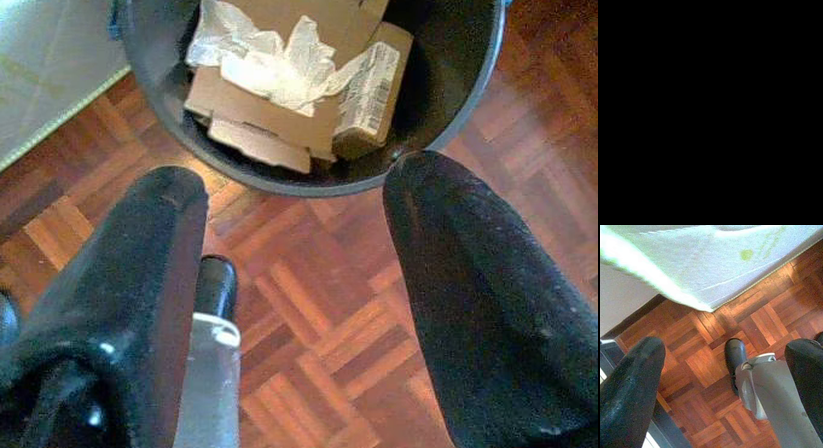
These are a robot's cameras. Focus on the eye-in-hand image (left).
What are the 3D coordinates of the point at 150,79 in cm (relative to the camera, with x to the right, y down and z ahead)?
(-12.0, -11.6, 38.9)

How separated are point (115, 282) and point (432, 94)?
0.422 metres

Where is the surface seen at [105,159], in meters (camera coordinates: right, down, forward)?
(-0.255, -0.086, 0.635)

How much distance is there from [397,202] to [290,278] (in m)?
0.582

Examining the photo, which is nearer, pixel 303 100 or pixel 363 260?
pixel 303 100

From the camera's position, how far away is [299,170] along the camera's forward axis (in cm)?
46.3

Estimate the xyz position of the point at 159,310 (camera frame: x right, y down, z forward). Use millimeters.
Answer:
(-18, 11, 61)

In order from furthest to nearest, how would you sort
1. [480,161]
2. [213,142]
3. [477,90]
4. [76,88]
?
[480,161], [76,88], [213,142], [477,90]

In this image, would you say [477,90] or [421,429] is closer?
[477,90]

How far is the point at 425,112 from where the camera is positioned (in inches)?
17.10

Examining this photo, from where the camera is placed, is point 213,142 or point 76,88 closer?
point 213,142

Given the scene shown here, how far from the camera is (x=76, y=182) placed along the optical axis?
2.079ft

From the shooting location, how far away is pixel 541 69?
0.697m

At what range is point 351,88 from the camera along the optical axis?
475 mm

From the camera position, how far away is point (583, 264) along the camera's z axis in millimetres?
719

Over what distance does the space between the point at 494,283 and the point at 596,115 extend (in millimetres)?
777

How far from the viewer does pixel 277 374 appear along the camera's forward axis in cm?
67.7

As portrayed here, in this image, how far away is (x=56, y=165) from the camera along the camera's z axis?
0.630m

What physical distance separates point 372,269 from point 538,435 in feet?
2.030

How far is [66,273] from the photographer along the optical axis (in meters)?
0.062

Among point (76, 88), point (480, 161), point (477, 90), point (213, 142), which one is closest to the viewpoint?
point (477, 90)

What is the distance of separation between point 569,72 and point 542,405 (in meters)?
0.771

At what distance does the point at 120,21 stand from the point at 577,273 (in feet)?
2.261
